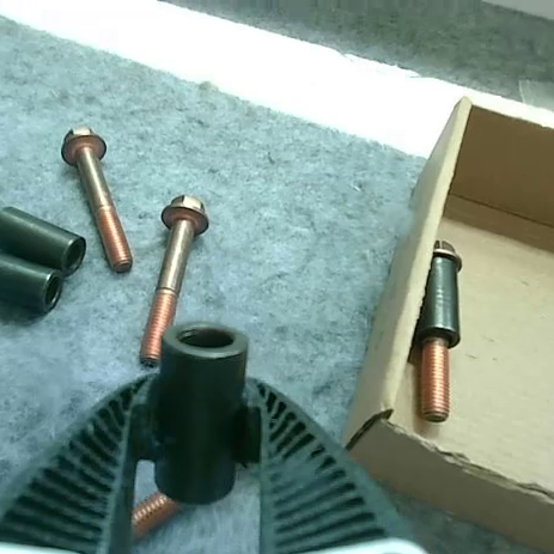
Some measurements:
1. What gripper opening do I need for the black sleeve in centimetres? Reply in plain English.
A grasp on the black sleeve requires a jaw opening of about 1.9 cm.
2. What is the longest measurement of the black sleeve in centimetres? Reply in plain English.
The true length of the black sleeve, not its pixel size, is 3.9 cm.
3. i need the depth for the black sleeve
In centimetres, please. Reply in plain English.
The camera depth at the black sleeve is 11.1 cm.
